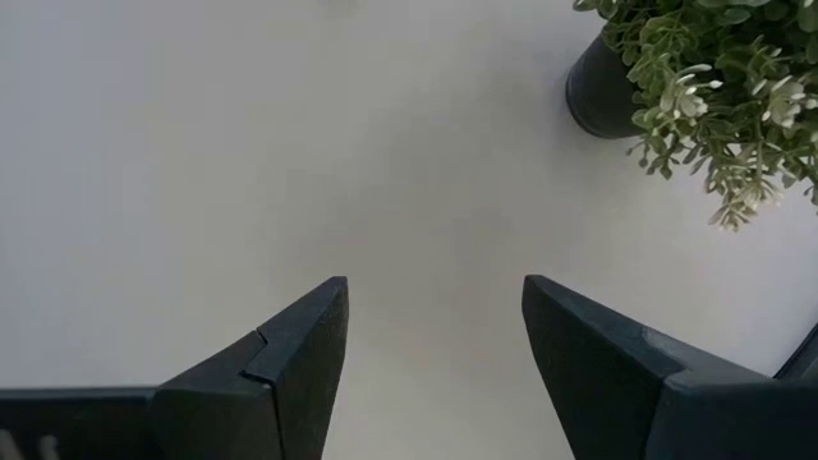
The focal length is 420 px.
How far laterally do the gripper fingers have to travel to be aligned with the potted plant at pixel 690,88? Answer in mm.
82 mm to the right
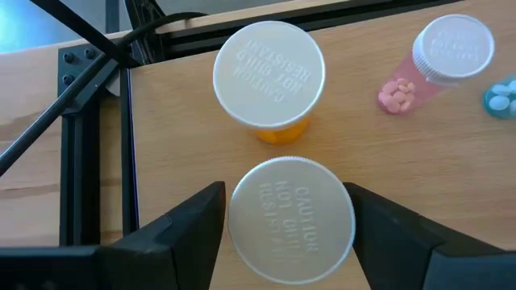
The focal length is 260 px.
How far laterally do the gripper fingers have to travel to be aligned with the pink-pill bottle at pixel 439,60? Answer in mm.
58 mm to the right
